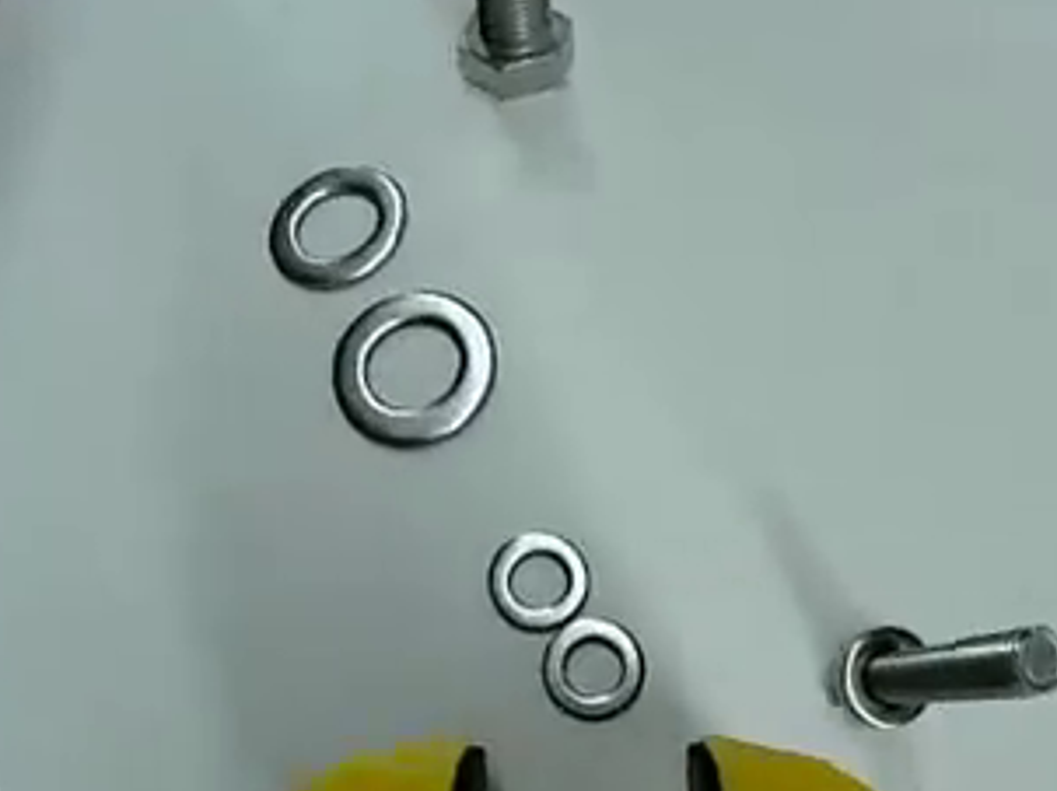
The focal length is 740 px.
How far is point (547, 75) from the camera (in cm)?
18.2
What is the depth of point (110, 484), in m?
0.153
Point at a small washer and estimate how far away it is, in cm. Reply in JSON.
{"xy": [362, 183], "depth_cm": 17.7}
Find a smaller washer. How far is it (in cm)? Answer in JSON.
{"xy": [533, 547], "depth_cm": 14.3}
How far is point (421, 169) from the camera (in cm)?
17.8
